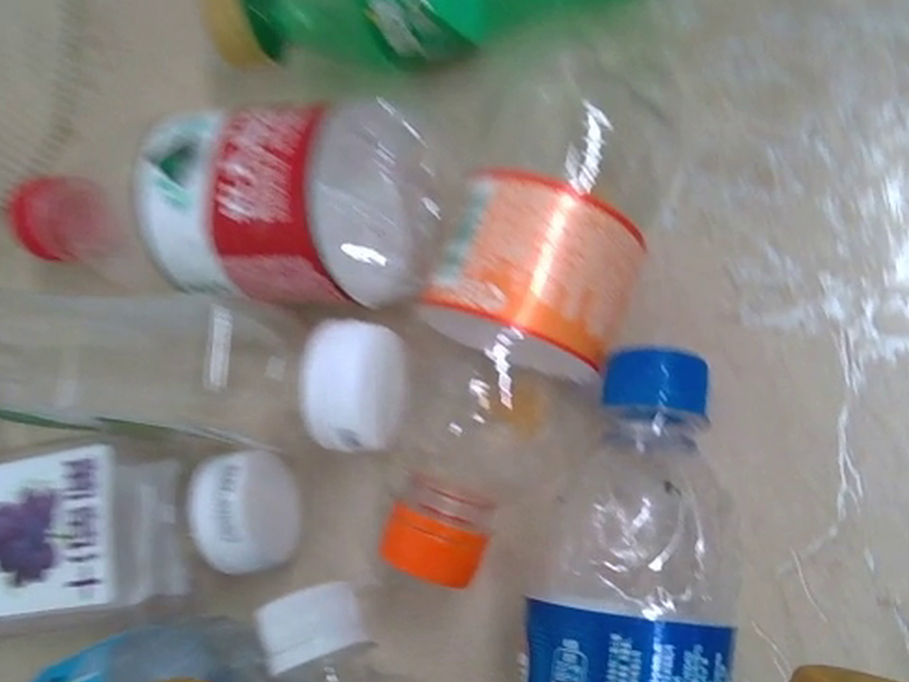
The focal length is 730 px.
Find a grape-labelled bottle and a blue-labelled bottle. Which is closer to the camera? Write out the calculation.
Grape-labelled bottle: pixel (23, 535), depth ~ 24.5 cm
Blue-labelled bottle: pixel (628, 666), depth ~ 17.3 cm
Compare the depths: 17.3 < 24.5
Closer to the camera: blue-labelled bottle
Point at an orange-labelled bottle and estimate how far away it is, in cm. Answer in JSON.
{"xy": [526, 274], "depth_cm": 19.0}
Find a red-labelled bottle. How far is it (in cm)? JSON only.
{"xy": [265, 200], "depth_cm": 20.8}
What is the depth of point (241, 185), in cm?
21.0
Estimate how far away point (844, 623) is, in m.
0.21
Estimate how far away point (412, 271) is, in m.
0.23
